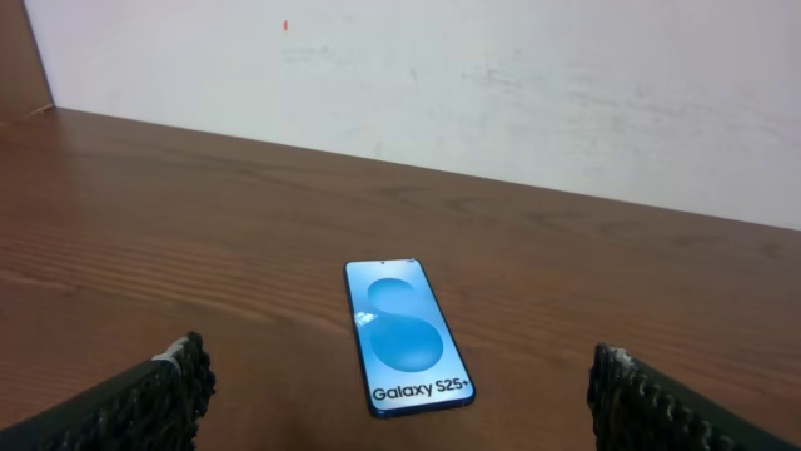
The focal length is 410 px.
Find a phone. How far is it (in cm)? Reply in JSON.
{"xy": [416, 375], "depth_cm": 28.6}
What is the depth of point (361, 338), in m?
0.308
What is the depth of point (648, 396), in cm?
7.7
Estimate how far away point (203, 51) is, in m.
0.557
